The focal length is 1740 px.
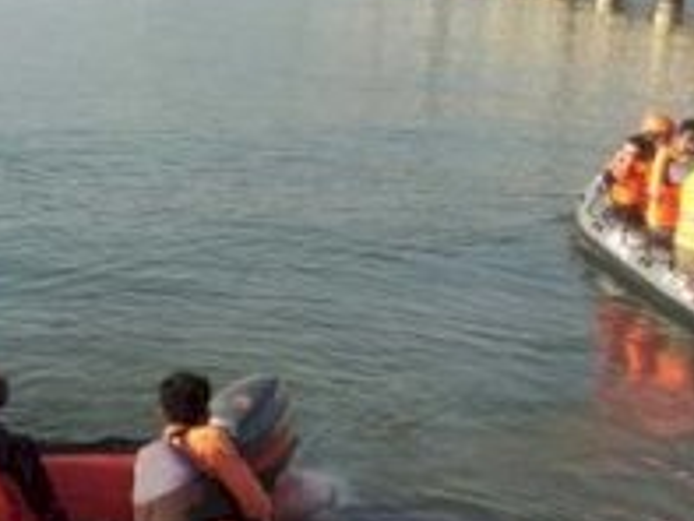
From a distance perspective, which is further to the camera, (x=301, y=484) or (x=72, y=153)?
(x=72, y=153)

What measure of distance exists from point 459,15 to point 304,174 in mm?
27379

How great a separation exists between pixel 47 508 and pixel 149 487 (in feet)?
4.74

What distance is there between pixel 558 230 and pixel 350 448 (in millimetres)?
8753

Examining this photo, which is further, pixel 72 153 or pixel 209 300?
pixel 72 153

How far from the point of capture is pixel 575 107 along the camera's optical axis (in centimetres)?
3217

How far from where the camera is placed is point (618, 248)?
59.9 feet

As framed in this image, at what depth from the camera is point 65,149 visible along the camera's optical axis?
2404cm

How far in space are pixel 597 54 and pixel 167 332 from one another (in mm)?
27383

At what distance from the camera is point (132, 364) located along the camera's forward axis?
565 inches

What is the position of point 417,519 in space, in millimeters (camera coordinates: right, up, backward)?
(443, -1683, -11606)

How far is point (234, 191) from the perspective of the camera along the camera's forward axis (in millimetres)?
21987

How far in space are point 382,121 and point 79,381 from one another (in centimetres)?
1604

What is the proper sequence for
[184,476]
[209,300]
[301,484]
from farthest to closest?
[209,300] → [301,484] → [184,476]

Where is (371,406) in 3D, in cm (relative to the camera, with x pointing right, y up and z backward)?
(18, -114, -1389)

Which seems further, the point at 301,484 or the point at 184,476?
the point at 301,484

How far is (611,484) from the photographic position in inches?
493

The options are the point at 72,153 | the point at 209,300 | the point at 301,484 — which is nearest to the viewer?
the point at 301,484

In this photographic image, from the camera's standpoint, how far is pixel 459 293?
1768cm

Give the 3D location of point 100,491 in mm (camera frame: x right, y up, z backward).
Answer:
(-1368, -1283, -9642)

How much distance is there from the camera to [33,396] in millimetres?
13343

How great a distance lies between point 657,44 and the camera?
4462 centimetres

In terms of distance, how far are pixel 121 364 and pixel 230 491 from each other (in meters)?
6.37
